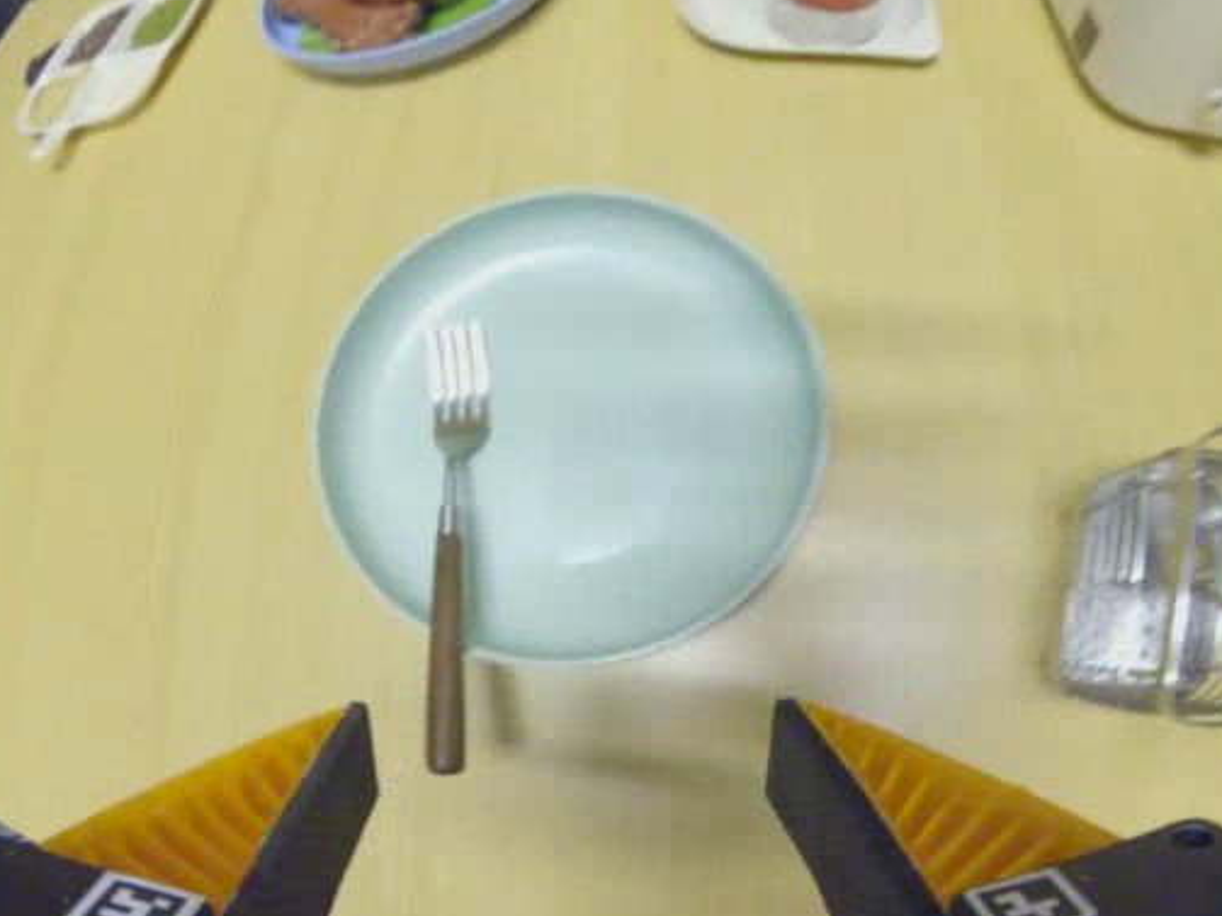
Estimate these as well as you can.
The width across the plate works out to 20.5 centimetres.
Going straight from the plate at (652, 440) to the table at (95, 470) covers 29.1 centimetres.
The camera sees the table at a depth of 35.8 centimetres.
